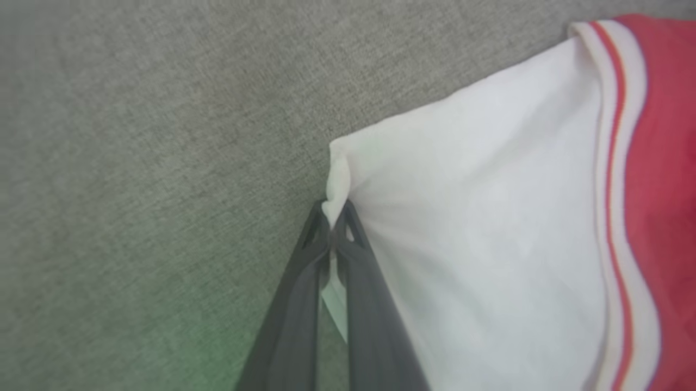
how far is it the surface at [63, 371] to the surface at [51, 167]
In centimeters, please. approx. 7.2 cm
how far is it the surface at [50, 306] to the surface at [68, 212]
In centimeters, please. approx. 3.4 cm
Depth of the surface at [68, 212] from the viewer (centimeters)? approx. 8.5 cm
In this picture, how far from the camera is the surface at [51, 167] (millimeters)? approx. 83 mm
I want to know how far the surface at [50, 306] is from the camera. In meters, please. approx. 0.085 m
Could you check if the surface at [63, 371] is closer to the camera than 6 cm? nope
